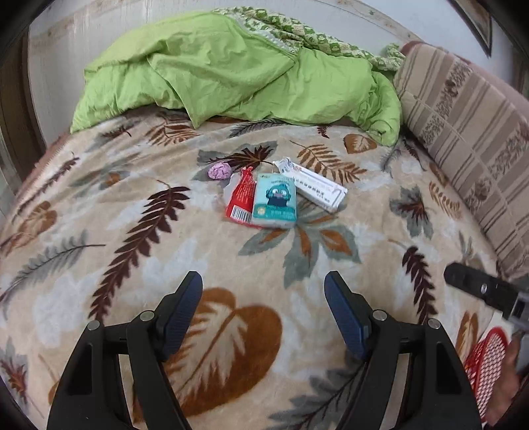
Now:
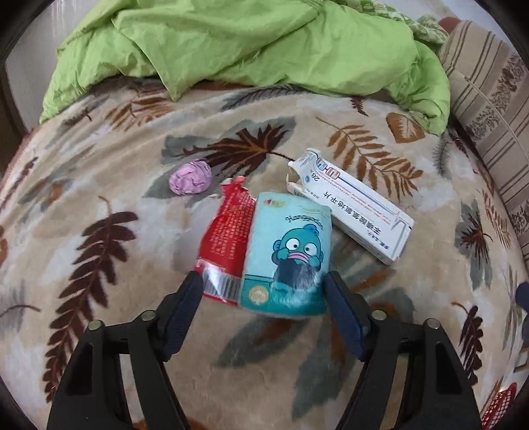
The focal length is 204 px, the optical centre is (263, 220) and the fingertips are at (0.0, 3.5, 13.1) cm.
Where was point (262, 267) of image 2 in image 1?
[261, 200]
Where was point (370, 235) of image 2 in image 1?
[318, 195]
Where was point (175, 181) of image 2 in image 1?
[212, 171]
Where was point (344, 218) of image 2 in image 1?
[303, 188]
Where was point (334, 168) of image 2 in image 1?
[298, 166]
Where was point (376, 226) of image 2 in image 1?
[321, 191]
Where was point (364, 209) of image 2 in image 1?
[315, 184]
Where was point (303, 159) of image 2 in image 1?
[280, 160]
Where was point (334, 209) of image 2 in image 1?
[297, 184]
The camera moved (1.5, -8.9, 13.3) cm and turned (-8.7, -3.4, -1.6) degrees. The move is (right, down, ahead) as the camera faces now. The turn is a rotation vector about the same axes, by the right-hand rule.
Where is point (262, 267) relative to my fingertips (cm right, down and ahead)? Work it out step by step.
Match in image 1: (261, 200)
Lens distortion: small
Corrected for the turn = (261, 200) rotated by (8.7, 3.4, 1.6) degrees = (274, 168)
Disparity in y = 168 − 267 = -99 px
Pixels from centre = 168 − 220 = -52 px
Depth = (focal length × move down − pixels from centre × move ahead) ÷ disparity = (204 × (-8.9) − (-52) × 13.3) ÷ (-99) = (-1815.6 − (-691.6)) ÷ (-99) = -1124 ÷ (-99) = 11.4 cm
Right of the camera = (x − centre x) × depth ÷ focal length = (262 − 263) × 11.4 ÷ 204 = -0.1 cm
Down from the camera = (y − centre y) × depth ÷ focal length = (267 − 220) × 11.4 ÷ 204 = 2.6 cm
From the fingertips = (right, down, depth) − fingertips = (-0.1, 2.6, 11.4) − (0.0, 3.5, 13.1) = (-0.1, -0.9, -1.7) cm
If I closed now, would that point be between the fingertips? maybe
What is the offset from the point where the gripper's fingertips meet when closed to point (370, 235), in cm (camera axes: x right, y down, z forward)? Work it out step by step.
Match in image 1: (318, 195)
Lens distortion: noticeable, but triangulation still works here
Corrected for the turn = (318, 195) rotated by (8.7, 3.4, 1.6) degrees = (334, 164)
Disparity in y = 164 − 235 = -71 px
Pixels from centre = 164 − 220 = -56 px
Depth = (focal length × move down − pixels from centre × move ahead) ÷ disparity = (204 × (-8.9) − (-56) × 13.3) ÷ (-71) = (-1815.6 − (-744.8)) ÷ (-71) = -1070.8 ÷ (-71) = 15.1 cm
Right of the camera ≈ 8.8 cm
Down from the camera ≈ 1.2 cm
From the fingertips = (right, down, depth) − fingertips = (8.8, 1.2, 15.1) − (0.0, 3.5, 13.1) = (8.8, -2.3, 2.0) cm
If I closed now, would that point be between the fingertips? no
